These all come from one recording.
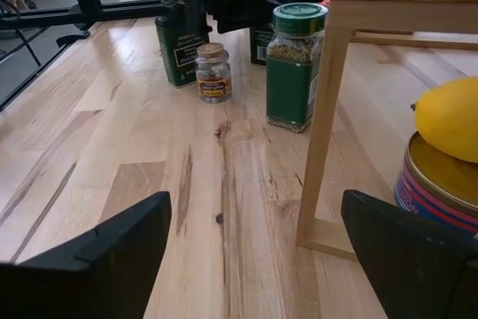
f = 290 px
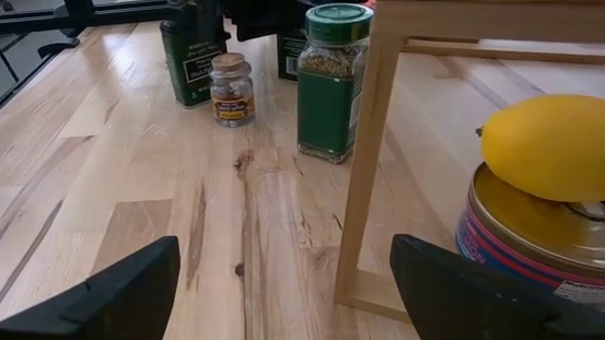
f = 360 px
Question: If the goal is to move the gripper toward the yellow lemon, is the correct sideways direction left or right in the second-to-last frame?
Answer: right

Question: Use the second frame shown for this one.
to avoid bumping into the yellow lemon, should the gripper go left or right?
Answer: left

